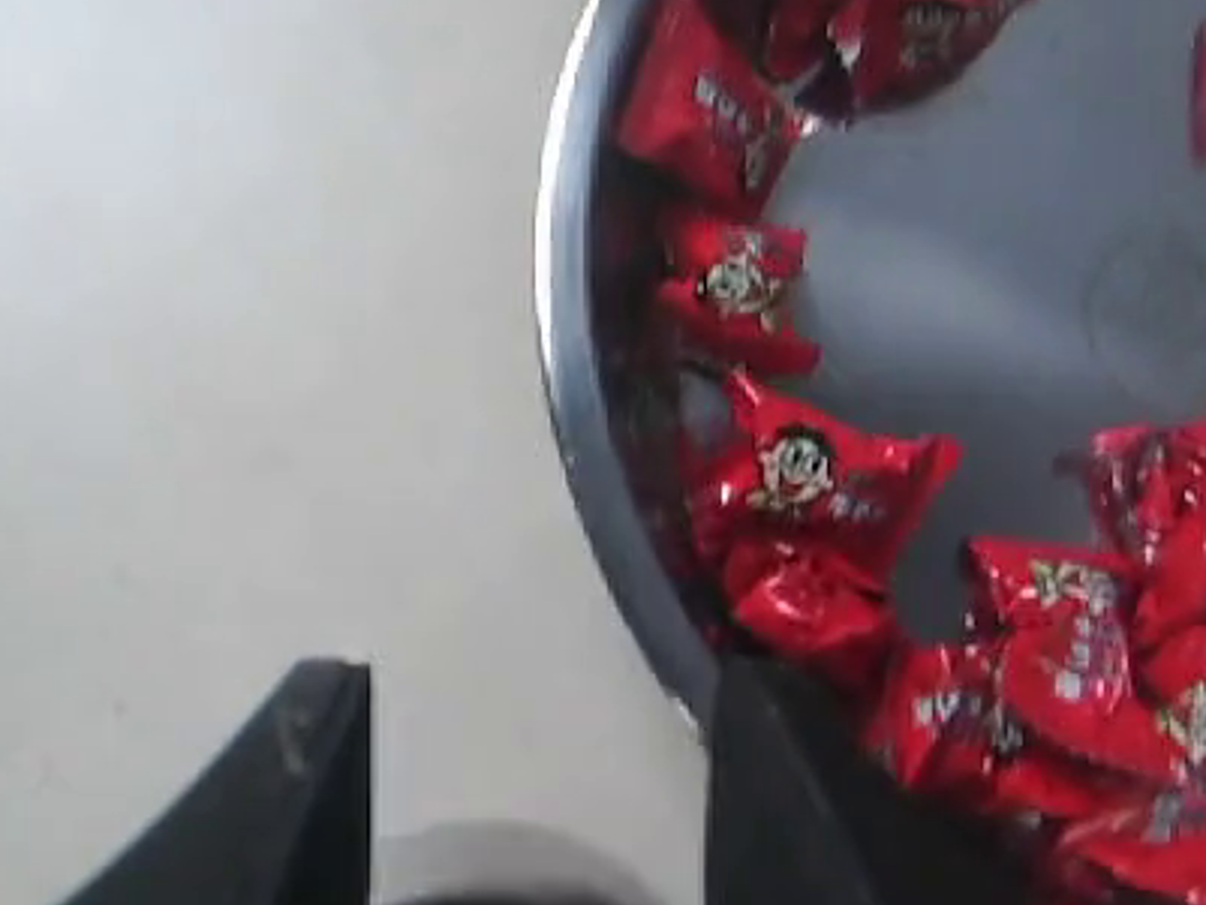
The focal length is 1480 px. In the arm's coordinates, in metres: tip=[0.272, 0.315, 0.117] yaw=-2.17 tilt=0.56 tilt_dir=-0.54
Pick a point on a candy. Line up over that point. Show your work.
Candy: pixel (723, 296)
Going straight down, the gripper lands at: (558, 721)
Gap right in the image ≈ 0.026 m
Gap up in the image ≈ 0.069 m
Image right, in the arm's axes = (cos(yaw), sin(yaw)) = (cos(-2.17), sin(-2.17)) = (-0.564, -0.826)
Image up, in the arm's axes = (-sin(yaw), cos(yaw)) = (0.826, -0.564)
Move = gap right · image right + gap up · image up = 0.026 · (-0.564, -0.826) + 0.069 · (0.826, -0.564) = (0.042, -0.060) m
Target = tip + move = (0.272, 0.315) + (0.042, -0.060) = (0.314, 0.255) m
Distance to move = √(0.042² + (-0.060)²) = 0.073 m
Lined up to begin with (within 0.02 m)? 0.073 ≥ 0.02, so no
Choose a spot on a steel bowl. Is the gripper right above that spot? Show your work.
Steel bowl: pixel (1030, 281)
Going straight down, the gripper lands at: (558, 721)
Gap right in the image ≈ 0.083 m
Gap up in the image ≈ 0.080 m
Image right, in the arm's axes = (cos(yaw), sin(yaw)) = (cos(-2.17), sin(-2.17)) = (-0.564, -0.826)
Image up, in the arm's axes = (-sin(yaw), cos(yaw)) = (0.826, -0.564)
Move = gap right · image right + gap up · image up = 0.083 · (-0.564, -0.826) + 0.080 · (0.826, -0.564) = (0.019, -0.114) m
Target = tip + move = (0.272, 0.315) + (0.019, -0.114) = (0.291, 0.201) m
Distance to move = √(0.019² + (-0.114)²) = 0.116 m
Lined up (within 0.02 m)? 0.116 ≥ 0.02, so no
